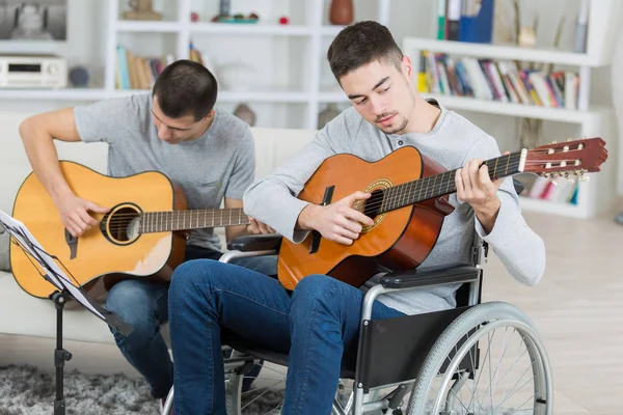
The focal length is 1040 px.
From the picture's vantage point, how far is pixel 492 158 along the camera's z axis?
2084 millimetres

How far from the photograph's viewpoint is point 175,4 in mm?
5699

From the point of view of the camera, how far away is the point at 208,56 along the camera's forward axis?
5.72 meters

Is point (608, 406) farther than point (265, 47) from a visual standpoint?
No

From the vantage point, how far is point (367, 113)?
7.35 feet

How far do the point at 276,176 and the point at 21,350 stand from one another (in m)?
1.28

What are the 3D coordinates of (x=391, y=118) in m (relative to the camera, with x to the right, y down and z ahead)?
(0.17, -0.19, 2.24)

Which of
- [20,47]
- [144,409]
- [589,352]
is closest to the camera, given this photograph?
[144,409]

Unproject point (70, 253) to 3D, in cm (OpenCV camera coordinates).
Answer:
(-64, 12, 274)

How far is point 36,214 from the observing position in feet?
9.27

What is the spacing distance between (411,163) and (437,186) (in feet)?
0.47

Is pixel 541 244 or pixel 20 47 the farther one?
pixel 20 47

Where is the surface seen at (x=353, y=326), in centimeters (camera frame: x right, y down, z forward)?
(9, 24, 212)

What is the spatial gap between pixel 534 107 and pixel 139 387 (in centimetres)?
321

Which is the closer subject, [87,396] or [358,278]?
[358,278]

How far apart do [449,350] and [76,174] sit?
126cm

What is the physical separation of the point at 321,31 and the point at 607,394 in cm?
317

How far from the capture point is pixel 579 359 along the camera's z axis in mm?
3395

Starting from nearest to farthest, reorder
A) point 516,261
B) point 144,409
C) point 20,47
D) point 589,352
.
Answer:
1. point 516,261
2. point 144,409
3. point 589,352
4. point 20,47

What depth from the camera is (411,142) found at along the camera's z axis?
7.51ft

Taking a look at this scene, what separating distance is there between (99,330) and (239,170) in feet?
1.86

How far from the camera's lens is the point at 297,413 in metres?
2.02

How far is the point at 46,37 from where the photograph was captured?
17.8 feet
